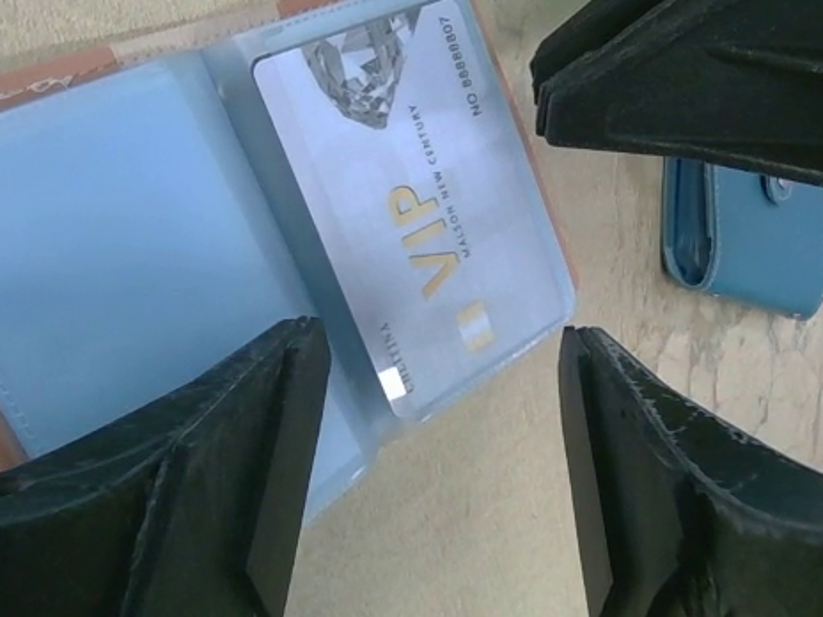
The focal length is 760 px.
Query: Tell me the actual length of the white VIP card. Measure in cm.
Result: approx. 9 centimeters
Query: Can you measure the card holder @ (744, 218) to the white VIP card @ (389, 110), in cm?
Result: approx. 17 centimeters
